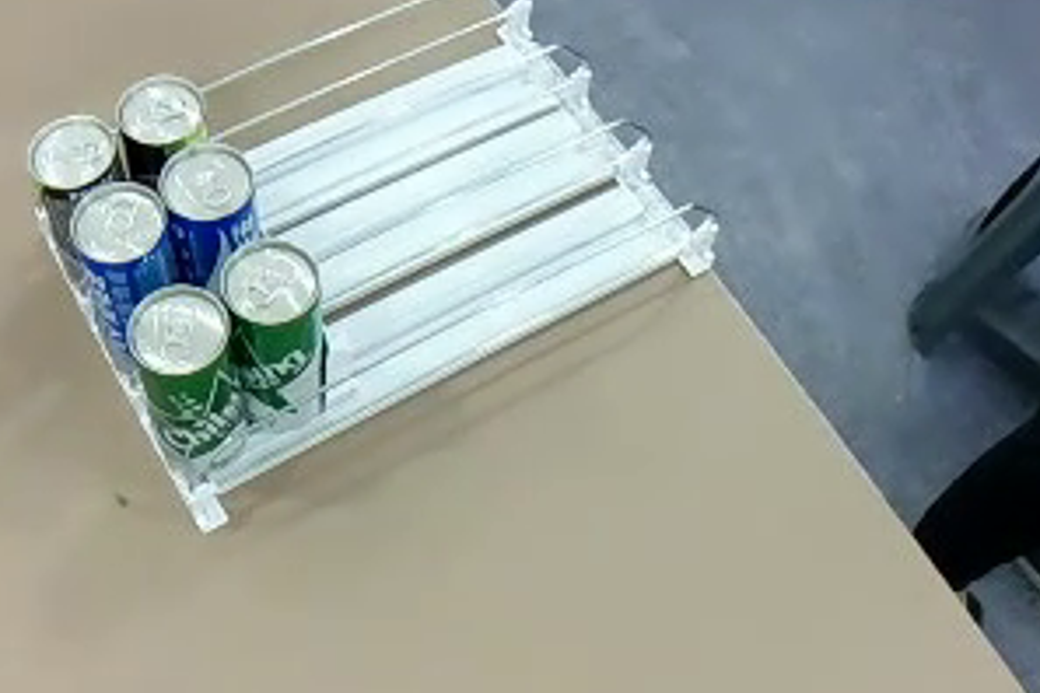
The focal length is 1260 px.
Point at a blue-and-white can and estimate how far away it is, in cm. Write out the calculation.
Pixel: (208, 176)
Opposite edges: (169, 221), (254, 204)
Apparent size = √((254 − 169)² + (221 − 204)²) = 87 px
Real size ≈ 4.7 cm
Depth = focal length × real size ÷ apparent size = 1260 × 4.7 ÷ 87 = 68.1 cm
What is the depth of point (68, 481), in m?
0.725
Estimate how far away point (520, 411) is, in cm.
77.7
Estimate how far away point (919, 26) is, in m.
2.194
